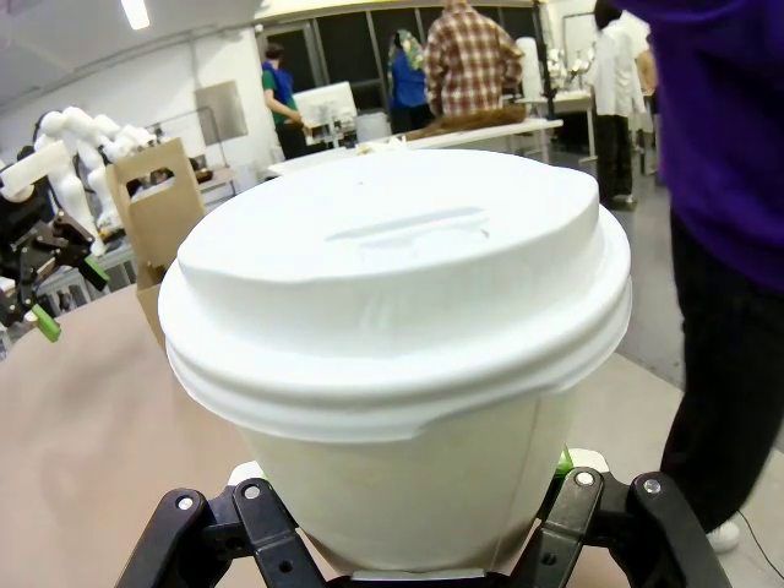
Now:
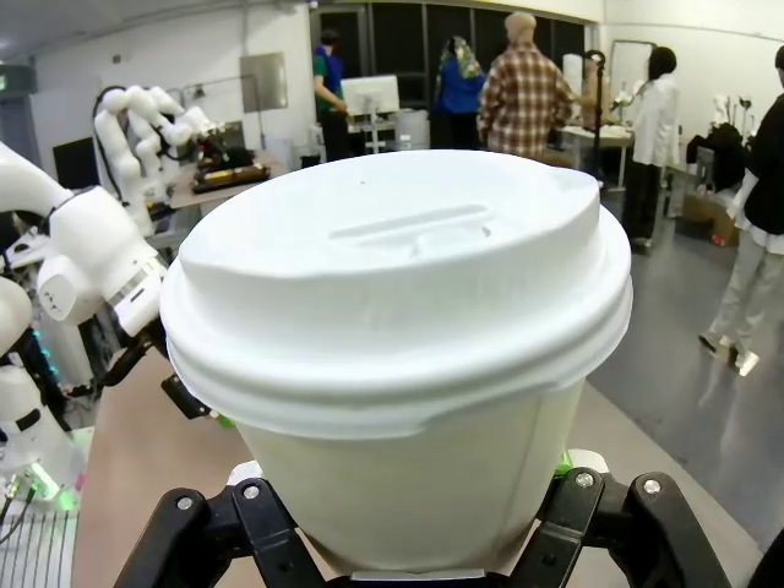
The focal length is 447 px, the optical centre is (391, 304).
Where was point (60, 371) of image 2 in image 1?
hidden
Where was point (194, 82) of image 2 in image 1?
[152, 122]
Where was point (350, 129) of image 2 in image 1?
[309, 140]
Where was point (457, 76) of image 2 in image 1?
[407, 69]
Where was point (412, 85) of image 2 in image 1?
[368, 93]
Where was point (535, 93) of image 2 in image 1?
[479, 52]
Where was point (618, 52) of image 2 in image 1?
[569, 26]
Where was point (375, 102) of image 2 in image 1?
[331, 111]
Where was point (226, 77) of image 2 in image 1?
[182, 113]
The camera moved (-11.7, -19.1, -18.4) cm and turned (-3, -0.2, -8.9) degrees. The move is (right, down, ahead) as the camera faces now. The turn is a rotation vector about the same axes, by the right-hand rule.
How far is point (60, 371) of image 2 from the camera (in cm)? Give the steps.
Match in image 1: hidden, so can't triangulate
Depth ~ 201.1 cm
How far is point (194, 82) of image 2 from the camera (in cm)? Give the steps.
Match in image 1: (152, 122)
Lens distortion: too large to triangulate
Depth ~ 528.9 cm
